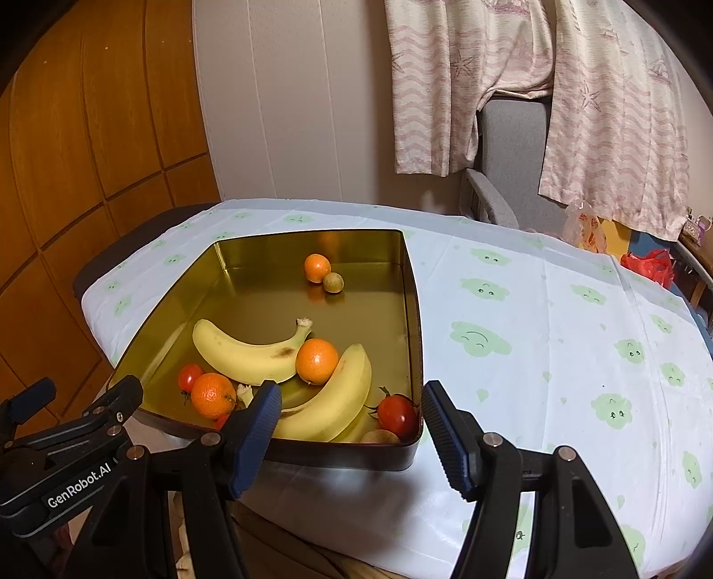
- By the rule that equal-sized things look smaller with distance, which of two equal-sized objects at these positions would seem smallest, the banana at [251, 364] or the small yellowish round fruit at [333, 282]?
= the small yellowish round fruit
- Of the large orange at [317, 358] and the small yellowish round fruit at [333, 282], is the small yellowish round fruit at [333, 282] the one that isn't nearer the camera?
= yes
